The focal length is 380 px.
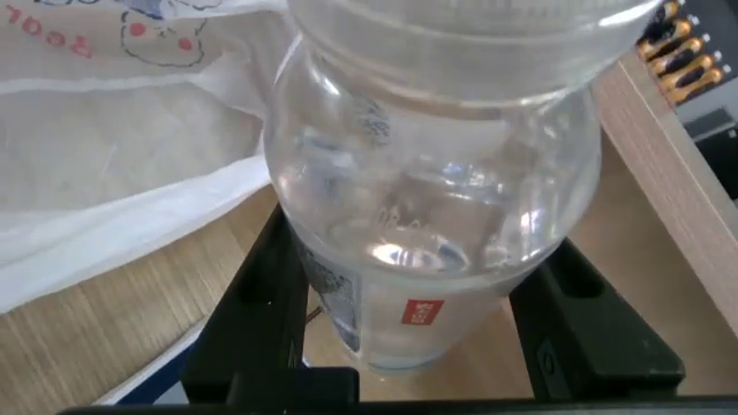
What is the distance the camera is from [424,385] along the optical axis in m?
0.386

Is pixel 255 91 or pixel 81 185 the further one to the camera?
pixel 255 91

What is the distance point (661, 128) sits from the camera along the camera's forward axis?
0.209 meters

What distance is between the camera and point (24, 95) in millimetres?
231

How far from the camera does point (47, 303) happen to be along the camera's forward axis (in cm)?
21.2

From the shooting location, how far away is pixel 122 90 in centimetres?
28.1

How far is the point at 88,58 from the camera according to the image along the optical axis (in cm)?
26.1

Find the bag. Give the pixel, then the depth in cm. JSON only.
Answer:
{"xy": [115, 173], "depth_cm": 25.7}

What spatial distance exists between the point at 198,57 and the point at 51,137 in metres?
0.143

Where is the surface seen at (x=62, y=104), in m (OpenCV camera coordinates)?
(-0.201, -0.067, 0.246)

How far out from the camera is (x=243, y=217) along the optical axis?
1.026 ft

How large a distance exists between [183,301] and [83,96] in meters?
0.159

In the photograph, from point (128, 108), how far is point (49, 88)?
4.7 centimetres

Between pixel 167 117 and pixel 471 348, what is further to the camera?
pixel 471 348

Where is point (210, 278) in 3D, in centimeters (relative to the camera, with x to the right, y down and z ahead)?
(-11.4, 5.3, 27.5)

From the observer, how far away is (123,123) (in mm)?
273

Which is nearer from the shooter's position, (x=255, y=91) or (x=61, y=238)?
(x=61, y=238)

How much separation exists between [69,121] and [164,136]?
0.059m

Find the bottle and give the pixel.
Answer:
(438, 231)
